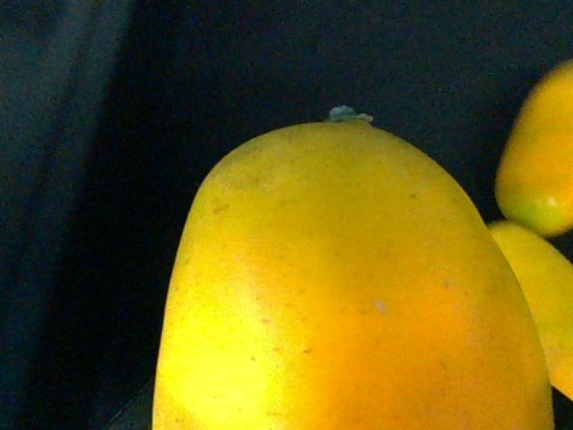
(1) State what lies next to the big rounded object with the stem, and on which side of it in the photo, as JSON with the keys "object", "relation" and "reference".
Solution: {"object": "two other yellow-orange fruits", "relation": "to the right of", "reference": "large yellow fruit"}
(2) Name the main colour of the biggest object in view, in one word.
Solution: Yellow
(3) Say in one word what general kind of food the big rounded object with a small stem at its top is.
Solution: Fruit
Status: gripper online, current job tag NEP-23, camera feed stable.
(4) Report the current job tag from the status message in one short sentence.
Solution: The current job tag is NEP-23.
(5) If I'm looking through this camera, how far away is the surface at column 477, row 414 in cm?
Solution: 6.4 cm
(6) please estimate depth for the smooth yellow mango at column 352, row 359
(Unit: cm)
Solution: 6.3 cm
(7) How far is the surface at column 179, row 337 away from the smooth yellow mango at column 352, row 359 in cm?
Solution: 2.4 cm
